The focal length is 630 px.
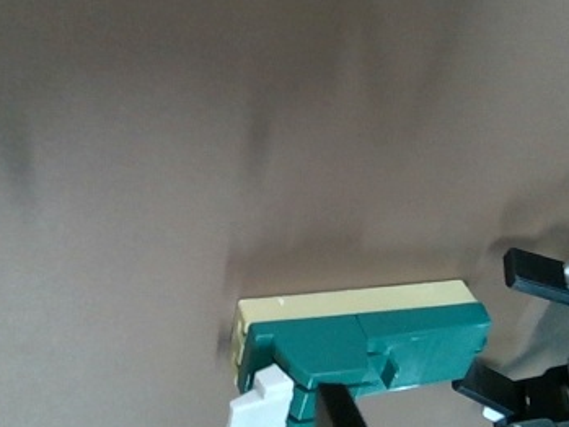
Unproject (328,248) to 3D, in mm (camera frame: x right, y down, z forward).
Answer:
(19, 16, 296)

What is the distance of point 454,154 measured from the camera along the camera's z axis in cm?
28.4

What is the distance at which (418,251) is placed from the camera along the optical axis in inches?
12.43

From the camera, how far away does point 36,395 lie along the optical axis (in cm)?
29.7

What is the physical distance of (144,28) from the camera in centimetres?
20.4

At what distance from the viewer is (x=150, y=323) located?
29.0cm

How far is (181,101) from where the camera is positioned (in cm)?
22.5

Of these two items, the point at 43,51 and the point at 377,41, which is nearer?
the point at 43,51

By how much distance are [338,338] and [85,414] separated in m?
0.135

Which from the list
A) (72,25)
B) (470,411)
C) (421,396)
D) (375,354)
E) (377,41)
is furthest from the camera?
(470,411)

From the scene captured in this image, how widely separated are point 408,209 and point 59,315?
0.163 m

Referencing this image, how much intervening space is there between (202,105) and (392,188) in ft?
0.323

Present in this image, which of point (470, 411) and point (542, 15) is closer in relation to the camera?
point (542, 15)

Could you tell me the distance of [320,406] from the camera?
5.74 inches

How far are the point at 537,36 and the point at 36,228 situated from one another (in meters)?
0.211

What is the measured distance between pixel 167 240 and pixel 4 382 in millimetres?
108

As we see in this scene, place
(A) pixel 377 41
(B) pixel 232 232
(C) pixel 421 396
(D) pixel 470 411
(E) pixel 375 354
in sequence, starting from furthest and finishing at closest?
(D) pixel 470 411, (C) pixel 421 396, (E) pixel 375 354, (B) pixel 232 232, (A) pixel 377 41

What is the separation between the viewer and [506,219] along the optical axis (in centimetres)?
32.0

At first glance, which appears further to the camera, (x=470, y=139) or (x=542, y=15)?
(x=470, y=139)

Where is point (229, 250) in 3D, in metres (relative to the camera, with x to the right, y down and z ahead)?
(-0.025, 0.016, 0.277)

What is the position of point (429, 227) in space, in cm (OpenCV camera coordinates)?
(6.6, 0.6, 30.8)

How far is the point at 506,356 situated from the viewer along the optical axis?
0.395 m

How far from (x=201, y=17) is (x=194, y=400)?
0.208m
